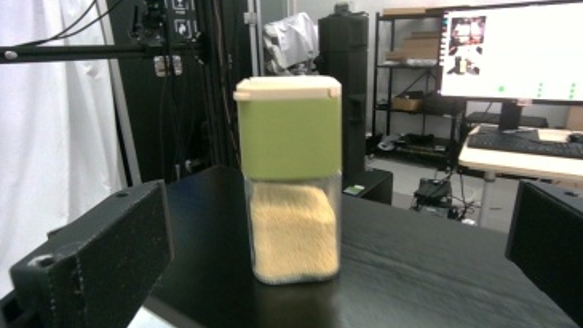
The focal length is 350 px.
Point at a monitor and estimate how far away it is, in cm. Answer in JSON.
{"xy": [535, 52], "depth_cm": 125.6}
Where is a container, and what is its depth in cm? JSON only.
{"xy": [288, 104], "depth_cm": 19.1}
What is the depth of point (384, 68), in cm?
299.5
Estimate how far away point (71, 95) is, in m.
1.50
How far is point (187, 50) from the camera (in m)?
1.24
